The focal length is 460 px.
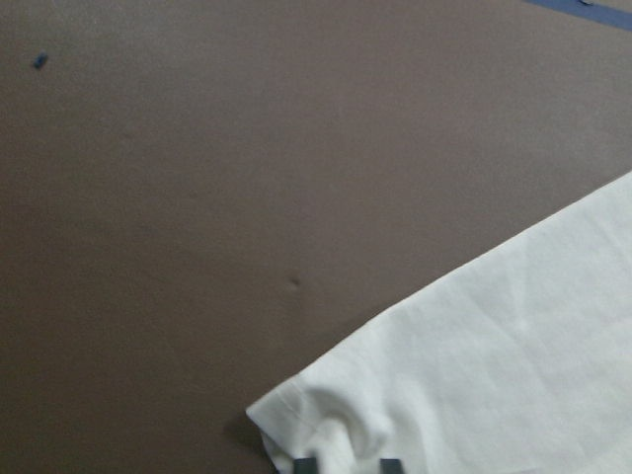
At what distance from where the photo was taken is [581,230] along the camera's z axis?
0.182 meters

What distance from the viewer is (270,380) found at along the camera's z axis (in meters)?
0.163

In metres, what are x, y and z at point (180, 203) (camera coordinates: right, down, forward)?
(-0.053, -0.014, 0.178)

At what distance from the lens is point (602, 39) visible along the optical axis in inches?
8.15

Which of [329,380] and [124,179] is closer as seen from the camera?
[329,380]

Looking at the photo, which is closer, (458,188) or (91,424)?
(91,424)

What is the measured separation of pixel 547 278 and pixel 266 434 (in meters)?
0.120

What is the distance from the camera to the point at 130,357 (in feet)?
0.535

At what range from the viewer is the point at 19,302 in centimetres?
16.6

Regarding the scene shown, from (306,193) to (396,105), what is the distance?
0.180 feet

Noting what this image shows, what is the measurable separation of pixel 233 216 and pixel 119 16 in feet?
0.341

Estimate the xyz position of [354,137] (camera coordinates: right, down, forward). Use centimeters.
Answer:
(1.5, -4.2, 18.9)

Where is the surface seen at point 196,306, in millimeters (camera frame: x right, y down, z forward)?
(-44, 25, 169)

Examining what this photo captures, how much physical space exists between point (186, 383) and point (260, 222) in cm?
6.4

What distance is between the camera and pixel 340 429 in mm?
157

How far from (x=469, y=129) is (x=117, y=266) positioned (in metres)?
0.151

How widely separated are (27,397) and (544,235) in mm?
200

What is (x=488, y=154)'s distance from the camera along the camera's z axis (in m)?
0.190

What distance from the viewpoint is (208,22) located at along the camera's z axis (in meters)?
0.199

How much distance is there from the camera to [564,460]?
160 millimetres
